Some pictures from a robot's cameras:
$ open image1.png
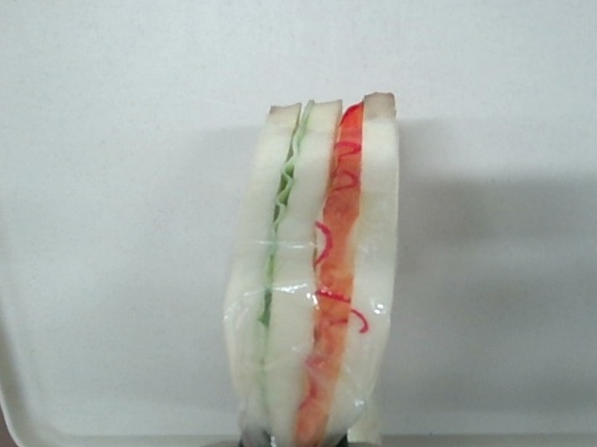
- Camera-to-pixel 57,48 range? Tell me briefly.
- Maybe 25.0 cm.
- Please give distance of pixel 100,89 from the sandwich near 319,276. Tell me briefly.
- 17.1 cm or so.
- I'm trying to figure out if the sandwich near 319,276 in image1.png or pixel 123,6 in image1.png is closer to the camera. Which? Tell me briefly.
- Going with the sandwich near 319,276 in image1.png.
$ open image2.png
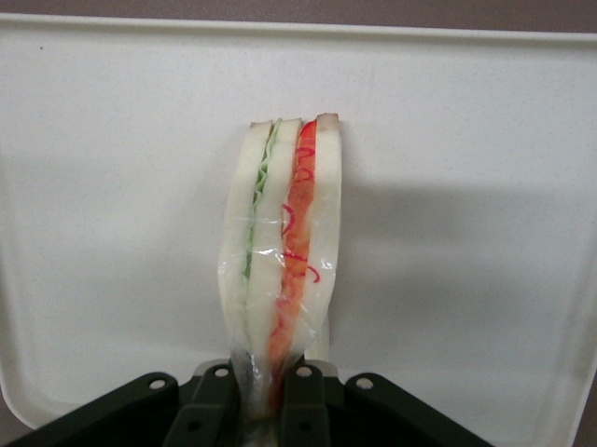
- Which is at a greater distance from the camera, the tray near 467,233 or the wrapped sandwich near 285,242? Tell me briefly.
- That's the tray.
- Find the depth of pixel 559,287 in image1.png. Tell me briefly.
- Approximately 24.0 cm.
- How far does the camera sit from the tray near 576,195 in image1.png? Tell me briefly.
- Depth: 22.9 cm.
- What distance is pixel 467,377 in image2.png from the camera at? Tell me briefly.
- The camera is 22.9 cm from pixel 467,377 in image2.png.
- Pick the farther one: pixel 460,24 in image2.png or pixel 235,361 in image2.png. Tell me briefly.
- Pixel 460,24 in image2.png is further away.
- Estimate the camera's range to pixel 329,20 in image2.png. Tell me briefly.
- It's roughly 18.0 cm from the lens.
